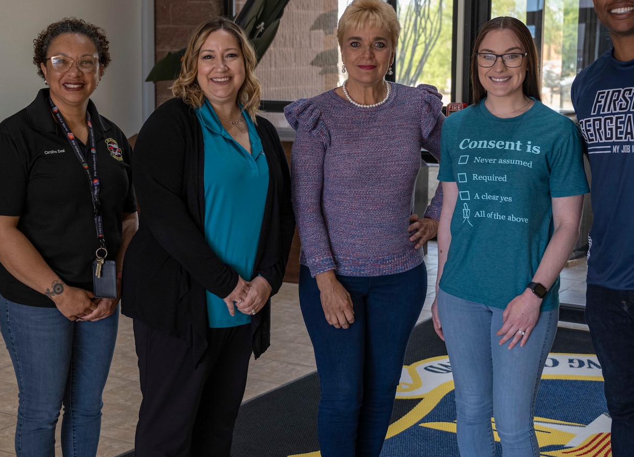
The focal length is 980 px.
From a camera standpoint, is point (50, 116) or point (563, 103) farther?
point (563, 103)

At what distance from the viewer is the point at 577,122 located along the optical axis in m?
2.72

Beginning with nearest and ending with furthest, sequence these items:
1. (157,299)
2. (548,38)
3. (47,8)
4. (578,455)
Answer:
(157,299) < (578,455) < (548,38) < (47,8)

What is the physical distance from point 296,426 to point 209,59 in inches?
73.5

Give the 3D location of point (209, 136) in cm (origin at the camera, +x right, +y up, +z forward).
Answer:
(-28, 24, 259)

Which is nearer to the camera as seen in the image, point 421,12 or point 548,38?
point 548,38

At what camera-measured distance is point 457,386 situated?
2780 mm

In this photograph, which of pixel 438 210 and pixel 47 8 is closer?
pixel 438 210

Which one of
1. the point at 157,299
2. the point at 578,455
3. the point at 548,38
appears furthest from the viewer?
the point at 548,38

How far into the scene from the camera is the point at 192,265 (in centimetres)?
253

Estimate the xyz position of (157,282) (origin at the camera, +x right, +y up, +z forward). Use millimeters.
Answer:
(-423, -144, 2583)

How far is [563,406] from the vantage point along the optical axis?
4.31 metres

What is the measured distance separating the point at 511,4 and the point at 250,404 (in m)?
3.23

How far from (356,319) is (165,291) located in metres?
0.54

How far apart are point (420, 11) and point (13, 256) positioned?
23.5 ft

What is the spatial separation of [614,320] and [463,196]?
0.51 meters

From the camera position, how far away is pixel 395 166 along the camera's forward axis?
2.69m

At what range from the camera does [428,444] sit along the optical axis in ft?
12.4

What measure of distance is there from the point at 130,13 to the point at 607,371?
7.81m

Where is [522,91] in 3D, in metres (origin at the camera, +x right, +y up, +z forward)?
(0.55, 0.36, 2.67)

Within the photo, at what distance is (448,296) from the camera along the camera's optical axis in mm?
2742

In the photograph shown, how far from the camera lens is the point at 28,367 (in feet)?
8.61

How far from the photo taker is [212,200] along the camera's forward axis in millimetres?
2585
